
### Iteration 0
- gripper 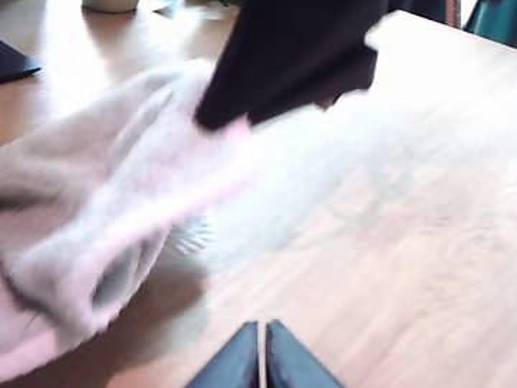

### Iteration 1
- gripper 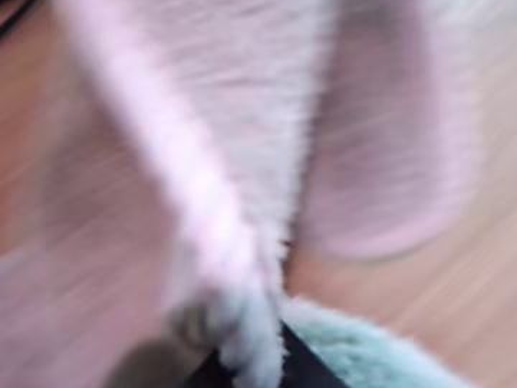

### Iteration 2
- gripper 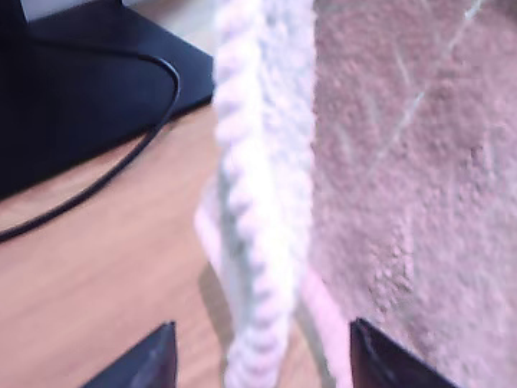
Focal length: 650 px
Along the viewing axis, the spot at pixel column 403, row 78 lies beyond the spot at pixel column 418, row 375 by 10.0 cm.
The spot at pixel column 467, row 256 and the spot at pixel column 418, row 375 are 10.9 cm apart.
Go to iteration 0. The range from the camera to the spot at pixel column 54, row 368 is 27.7 cm.
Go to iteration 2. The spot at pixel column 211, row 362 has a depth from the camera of 24.3 cm.
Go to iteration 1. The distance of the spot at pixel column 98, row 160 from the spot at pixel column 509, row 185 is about 17.4 cm.
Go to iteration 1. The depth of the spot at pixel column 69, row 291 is 24.9 cm.
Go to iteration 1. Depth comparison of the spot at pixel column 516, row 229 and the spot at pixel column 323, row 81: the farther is the spot at pixel column 323, row 81.
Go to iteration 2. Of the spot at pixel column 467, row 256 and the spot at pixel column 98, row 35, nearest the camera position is the spot at pixel column 467, row 256.
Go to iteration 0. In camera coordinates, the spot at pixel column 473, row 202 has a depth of 44.4 cm.
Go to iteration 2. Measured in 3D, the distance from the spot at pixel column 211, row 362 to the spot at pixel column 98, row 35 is 28.5 cm.
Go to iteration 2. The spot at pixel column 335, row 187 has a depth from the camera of 22.7 cm.
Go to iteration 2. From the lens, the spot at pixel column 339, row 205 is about 22.7 cm away.
